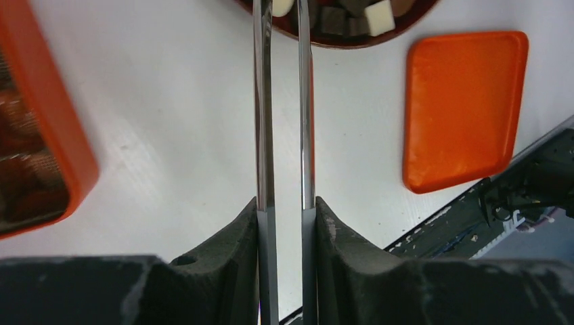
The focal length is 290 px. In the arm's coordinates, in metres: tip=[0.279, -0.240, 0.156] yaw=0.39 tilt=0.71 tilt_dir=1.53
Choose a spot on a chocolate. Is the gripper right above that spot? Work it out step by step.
Chocolate: pixel (334, 24)
Spot straight below the gripper: (237, 148)
Offset right in the image: about 0.089 m
Offset up in the image: about 0.112 m
Image right, in the arm's axes = (cos(yaw), sin(yaw)) = (cos(0.39), sin(0.39)) = (0.925, 0.380)
Image up, in the arm's axes = (-sin(yaw), cos(yaw)) = (-0.380, 0.925)
Move = offset right * image right + offset up * image up = 0.089 * (0.925, 0.380) + 0.112 * (-0.380, 0.925) = (0.040, 0.137) m
Target = tip + move = (0.279, -0.240) + (0.040, 0.137) = (0.319, -0.103) m
Length of the move = sqrt(0.040^2 + 0.137^2) = 0.143 m
Lined up (within 0.02 m)? 0.143 >= 0.02, so no
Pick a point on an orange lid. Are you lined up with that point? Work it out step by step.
Orange lid: pixel (465, 67)
Spot straight below the gripper: (237, 148)
Offset right in the image: about 0.278 m
Offset up in the image: about 0.079 m
Image right, in the arm's axes = (cos(yaw), sin(yaw)) = (cos(0.39), sin(0.39)) = (0.925, 0.380)
Image up, in the arm's axes = (-sin(yaw), cos(yaw)) = (-0.380, 0.925)
Move = offset right * image right + offset up * image up = 0.278 * (0.925, 0.380) + 0.079 * (-0.380, 0.925) = (0.227, 0.179) m
Target = tip + move = (0.279, -0.240) + (0.227, 0.179) = (0.506, -0.061) m
Length of the move = sqrt(0.227^2 + 0.179^2) = 0.289 m
Lined up (within 0.02 m)? 0.289 >= 0.02, so no
